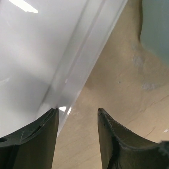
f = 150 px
1. gap between jaw tips and the white lid at pixel column 4, row 70?
3.2 inches
